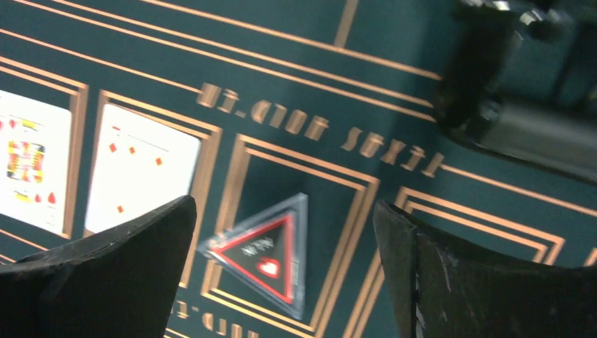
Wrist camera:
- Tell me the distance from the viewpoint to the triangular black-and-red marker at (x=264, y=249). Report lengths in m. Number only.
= 0.171
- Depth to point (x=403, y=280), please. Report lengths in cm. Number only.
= 10.5
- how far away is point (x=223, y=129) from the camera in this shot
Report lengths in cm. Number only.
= 17.0
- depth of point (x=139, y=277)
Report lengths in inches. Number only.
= 3.8
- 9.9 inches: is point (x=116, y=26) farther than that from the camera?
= Nope
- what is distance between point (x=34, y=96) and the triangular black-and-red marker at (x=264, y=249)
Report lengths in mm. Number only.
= 177
